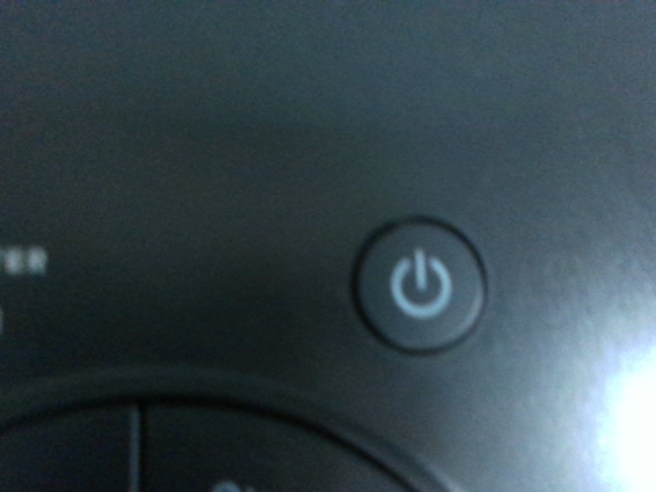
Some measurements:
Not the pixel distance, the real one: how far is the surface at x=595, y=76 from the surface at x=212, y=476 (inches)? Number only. 2.0
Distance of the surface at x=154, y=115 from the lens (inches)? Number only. 2.1
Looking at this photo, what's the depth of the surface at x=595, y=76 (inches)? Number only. 2.5
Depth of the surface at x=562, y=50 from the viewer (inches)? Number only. 2.4
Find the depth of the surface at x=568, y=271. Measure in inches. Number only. 2.3
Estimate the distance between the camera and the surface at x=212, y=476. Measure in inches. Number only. 2.0
